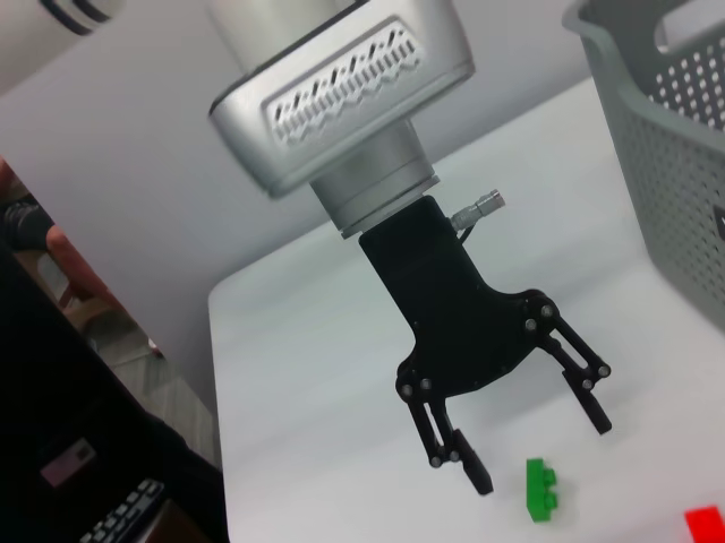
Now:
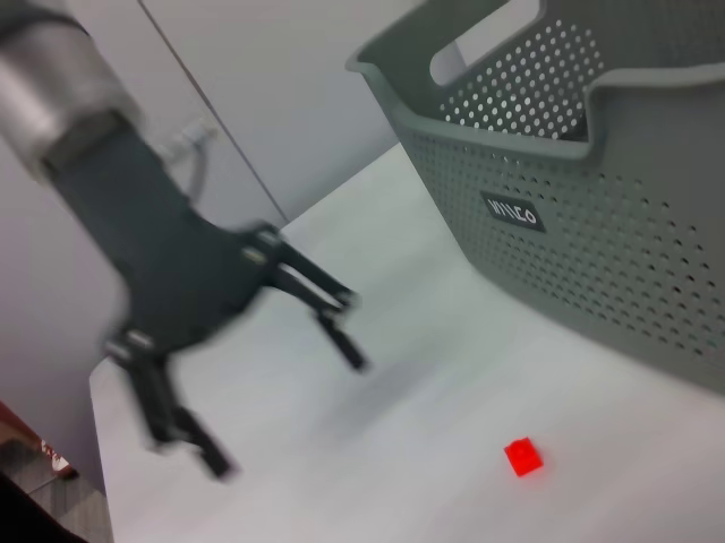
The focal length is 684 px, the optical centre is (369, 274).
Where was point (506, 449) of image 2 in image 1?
[687, 515]
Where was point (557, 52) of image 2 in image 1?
out of view
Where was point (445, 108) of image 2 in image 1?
[662, 79]
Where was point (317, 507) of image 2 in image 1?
[449, 514]
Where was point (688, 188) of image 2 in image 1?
out of view
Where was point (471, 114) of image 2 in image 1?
[690, 90]
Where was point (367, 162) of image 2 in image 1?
[525, 109]
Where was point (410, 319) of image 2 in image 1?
[570, 316]
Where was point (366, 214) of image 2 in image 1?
[521, 174]
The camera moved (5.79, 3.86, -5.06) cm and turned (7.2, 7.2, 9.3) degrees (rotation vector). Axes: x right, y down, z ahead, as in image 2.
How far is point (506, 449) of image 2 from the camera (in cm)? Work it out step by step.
Same point in image 1: (687, 515)
Lens distortion: small
Corrected for the turn = (687, 515) rotated by (-7.2, -7.2, -9.3) degrees = (641, 552)
Disparity in x = 641 - 506 = 135 px
Pixels from centre = 641 - 369 = 272 px
Depth = (focal length · move right - pixels from centre · move ahead) / disparity = (684 · 5.79 - 272 · (-5.06)) / 135 = (3960.36 - (-1376.32)) / 135 = 5336.68 / 135 = 39.5 cm
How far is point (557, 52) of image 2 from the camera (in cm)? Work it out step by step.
Same point in image 1: out of view, so can't triangulate
Estimated depth ≈ 58.3 cm
